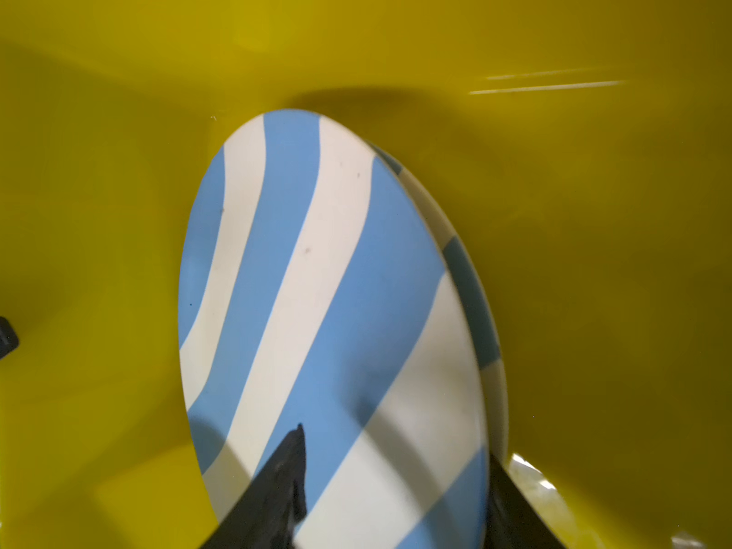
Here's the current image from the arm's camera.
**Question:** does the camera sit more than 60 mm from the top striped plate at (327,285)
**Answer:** yes

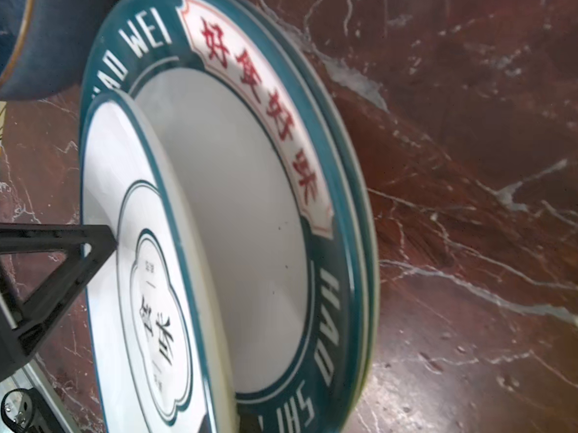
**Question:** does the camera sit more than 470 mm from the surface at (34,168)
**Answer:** no

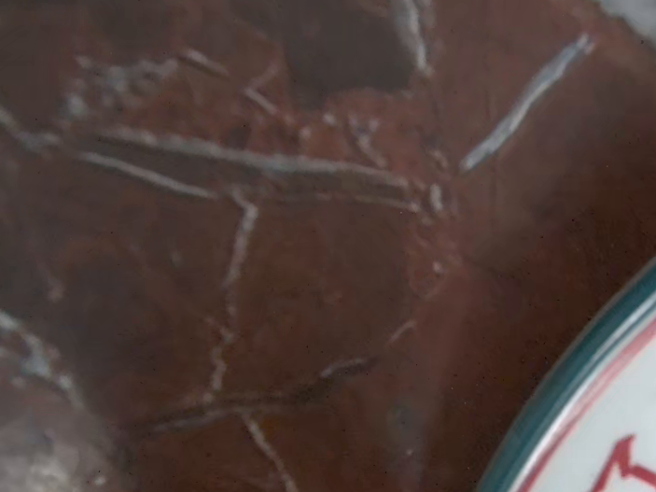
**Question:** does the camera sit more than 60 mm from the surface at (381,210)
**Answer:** yes

